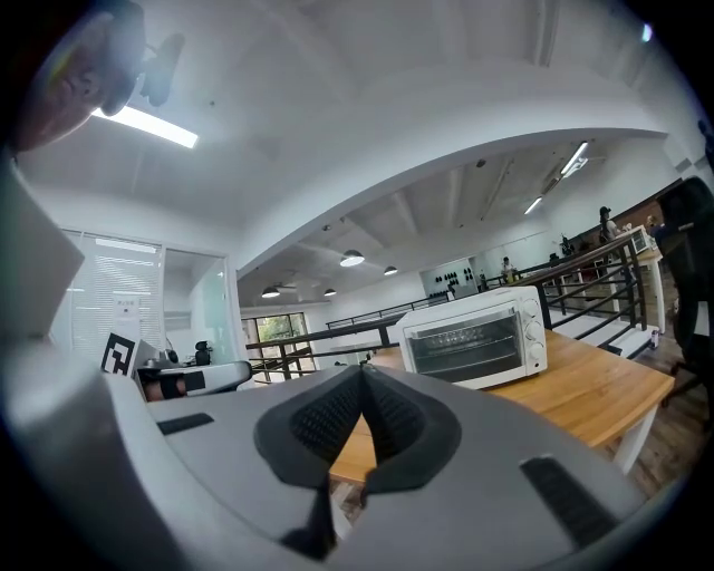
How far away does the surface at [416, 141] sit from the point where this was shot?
Roughly 129.0cm
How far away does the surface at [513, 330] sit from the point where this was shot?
Roughly 35.9cm
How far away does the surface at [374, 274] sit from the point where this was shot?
Roughly 629.1cm
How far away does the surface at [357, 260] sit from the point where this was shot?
Roughly 336.4cm
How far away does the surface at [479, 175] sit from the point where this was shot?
Roughly 294.9cm
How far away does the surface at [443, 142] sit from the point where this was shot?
Roughly 116.7cm
